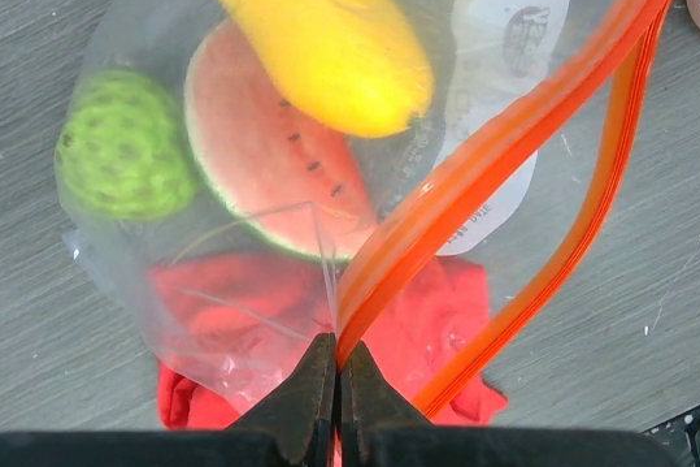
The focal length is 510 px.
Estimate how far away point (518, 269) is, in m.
0.38
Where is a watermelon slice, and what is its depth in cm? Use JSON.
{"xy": [283, 173], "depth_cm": 25.0}
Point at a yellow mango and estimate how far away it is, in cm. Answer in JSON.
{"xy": [340, 51], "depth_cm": 21.8}
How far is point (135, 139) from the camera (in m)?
0.24
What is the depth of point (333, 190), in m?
0.26
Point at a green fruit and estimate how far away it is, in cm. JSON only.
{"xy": [122, 158], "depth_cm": 24.4}
